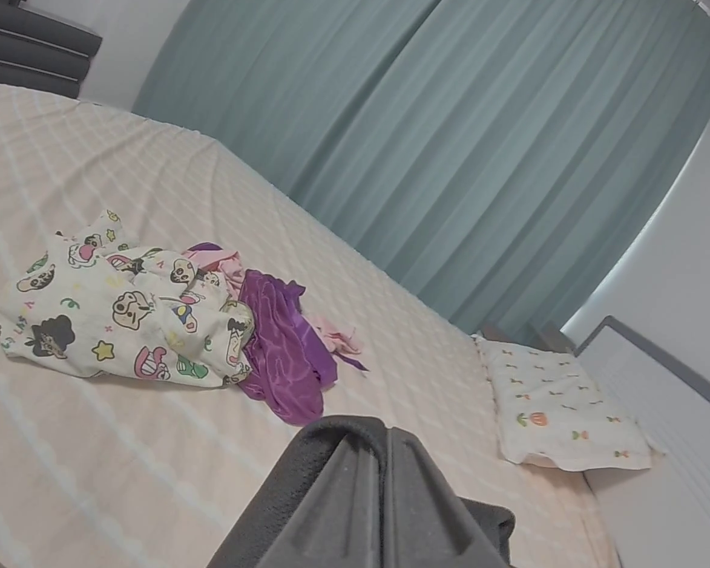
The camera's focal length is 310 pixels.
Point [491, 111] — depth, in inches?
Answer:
Somewhere near 52.6 inches.
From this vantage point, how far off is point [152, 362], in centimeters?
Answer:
Looks like 31.1 centimeters.
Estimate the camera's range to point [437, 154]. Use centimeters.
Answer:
145.5 centimeters or so.
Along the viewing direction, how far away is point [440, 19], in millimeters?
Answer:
About 1299 millimeters.
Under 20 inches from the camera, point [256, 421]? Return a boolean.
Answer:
true
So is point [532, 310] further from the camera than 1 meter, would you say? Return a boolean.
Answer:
true
